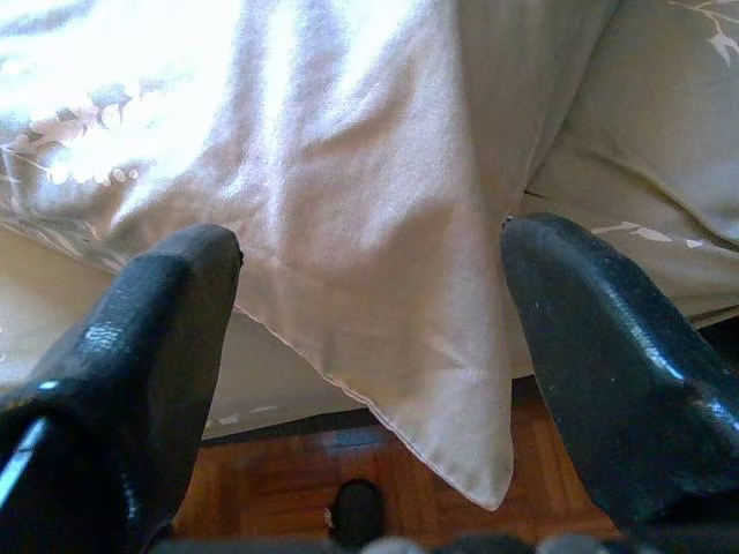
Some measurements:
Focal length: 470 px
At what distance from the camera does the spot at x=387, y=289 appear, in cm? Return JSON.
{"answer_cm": 17.0}
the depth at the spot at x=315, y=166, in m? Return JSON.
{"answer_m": 0.155}
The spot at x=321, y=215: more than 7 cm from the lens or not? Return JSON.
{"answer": true}
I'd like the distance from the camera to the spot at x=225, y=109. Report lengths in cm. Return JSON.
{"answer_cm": 16.6}
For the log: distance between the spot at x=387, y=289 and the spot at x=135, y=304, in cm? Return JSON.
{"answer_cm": 11.4}
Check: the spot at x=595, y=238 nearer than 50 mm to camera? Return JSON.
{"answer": false}
